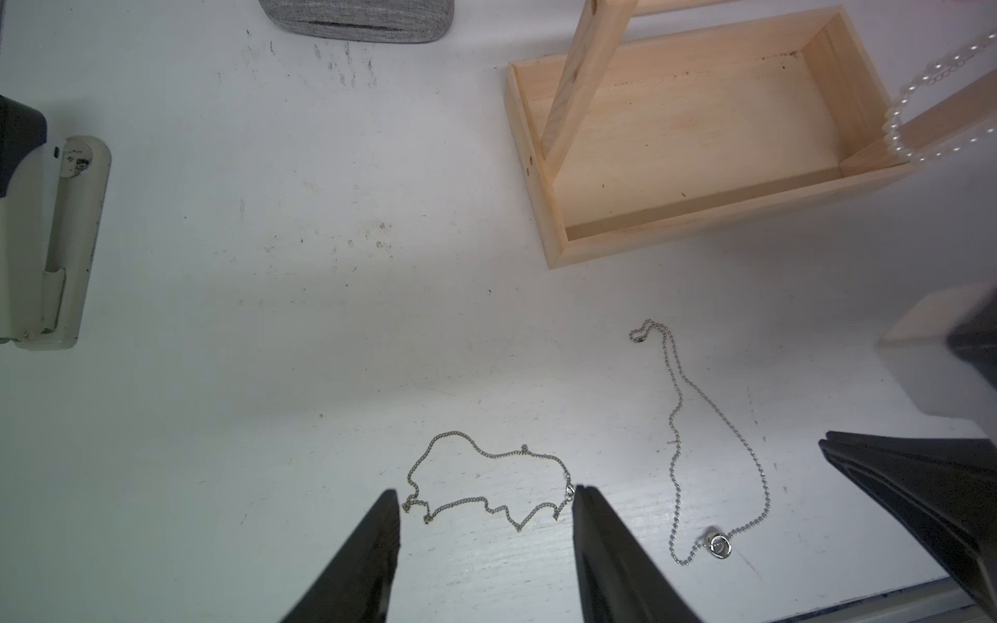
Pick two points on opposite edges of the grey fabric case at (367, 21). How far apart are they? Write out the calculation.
True size ≈ 14.7 cm
Edges: (273, 21), (451, 21)
Size in the image = 451 - 273 = 178 px
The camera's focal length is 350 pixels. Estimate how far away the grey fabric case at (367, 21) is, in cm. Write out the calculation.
Distance from the camera = focal length * true size / size in the image = 350 * 14.7 / 178 = 28.9 cm
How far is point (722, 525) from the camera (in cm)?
24.9
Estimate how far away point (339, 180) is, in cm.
28.3
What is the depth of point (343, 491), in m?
0.238
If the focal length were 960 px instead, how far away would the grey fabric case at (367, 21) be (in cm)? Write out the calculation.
Distance from the camera = focal length * true size / size in the image = 960 * 14.7 / 178 = 79.3 cm
